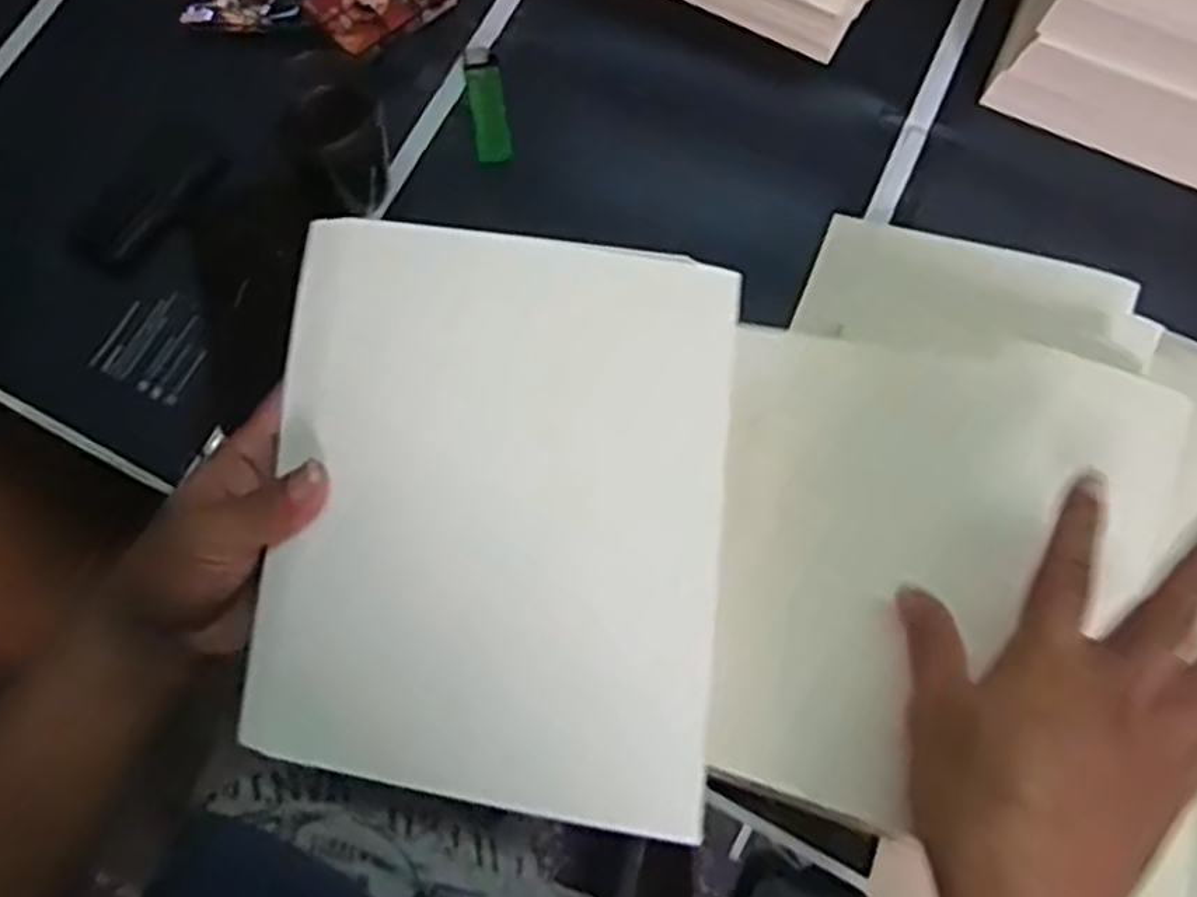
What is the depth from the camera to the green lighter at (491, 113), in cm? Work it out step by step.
Edge pixels: (477, 48), (495, 164)
True size parallel to the image plane ≈ 7.7 cm
Apparent size = √((495 - 477)² + (164 - 48)²) = 117 px
Focal length ≈ 970 px
Depth = focal length × true size / apparent size = 970 × 7.7 / 117 = 63.8 cm
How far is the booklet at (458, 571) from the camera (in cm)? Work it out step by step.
Edge pixels: (540, 238), (465, 803)
True size parallel to the image plane ≈ 22.6 cm
Apparent size = √((540 - 465)² + (803 - 238)²) = 570 px
Depth = focal length × true size / apparent size = 970 × 22.6 / 570 = 38.5 cm
